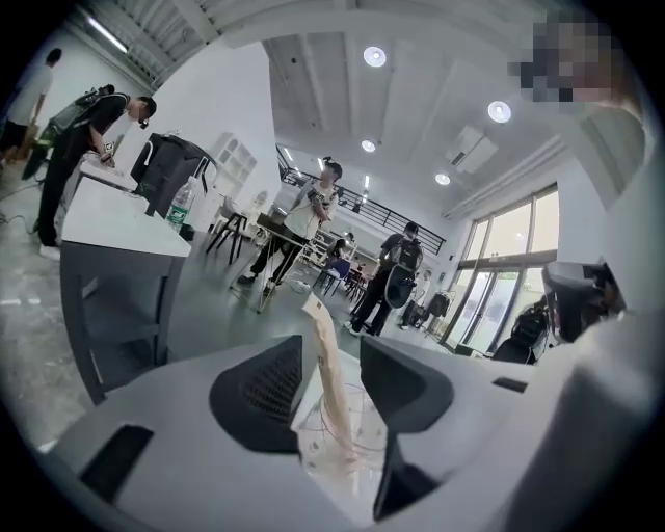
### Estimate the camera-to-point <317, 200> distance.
5.0 ft

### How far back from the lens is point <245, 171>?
9.1 ft

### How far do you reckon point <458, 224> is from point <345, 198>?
15.8 ft

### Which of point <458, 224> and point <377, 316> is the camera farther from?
point <458, 224>

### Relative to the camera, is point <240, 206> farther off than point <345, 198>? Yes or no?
no

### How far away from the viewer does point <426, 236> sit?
19.4 ft

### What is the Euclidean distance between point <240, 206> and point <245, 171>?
2.6 ft

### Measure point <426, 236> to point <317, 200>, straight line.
19.8 ft

